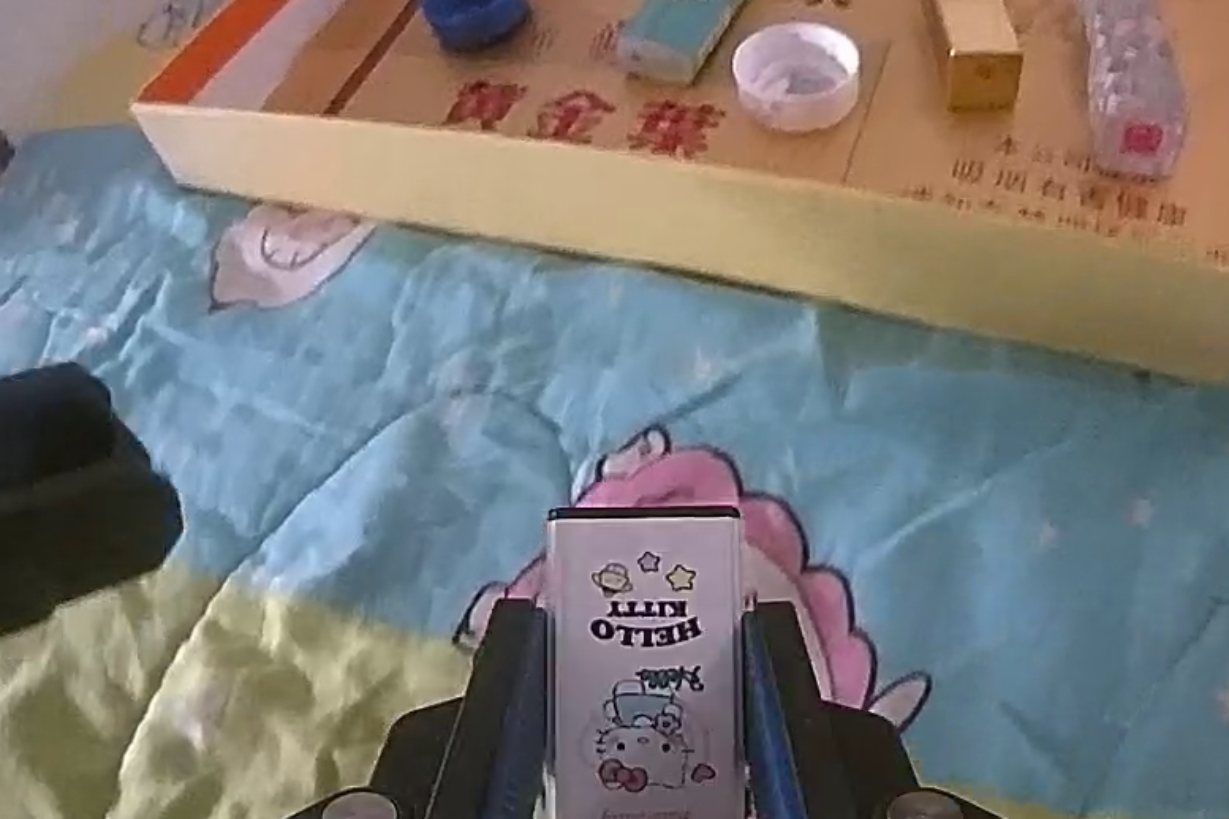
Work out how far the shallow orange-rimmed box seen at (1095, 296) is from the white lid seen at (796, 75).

distance from the shallow orange-rimmed box seen at (1095, 296) to the white lid seen at (796, 75) is roughly 4.0 inches

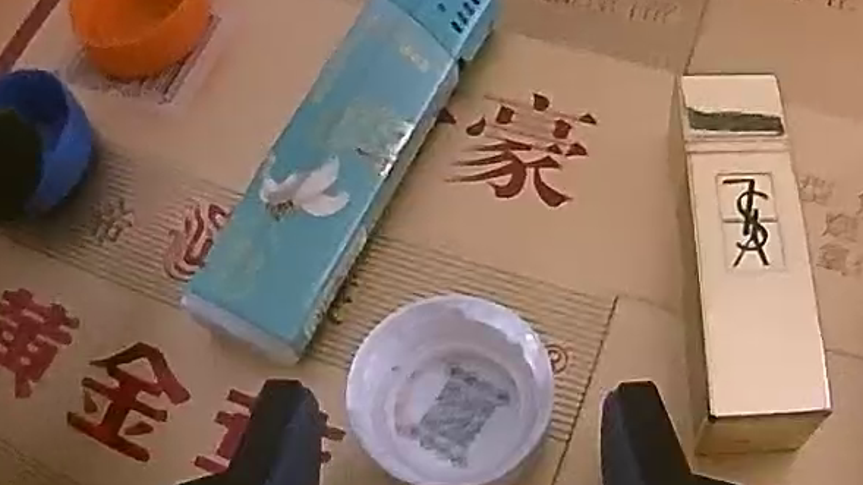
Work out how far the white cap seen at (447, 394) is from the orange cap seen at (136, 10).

distance from the white cap seen at (447, 394) to the orange cap seen at (136, 10) is roughly 4.4 inches

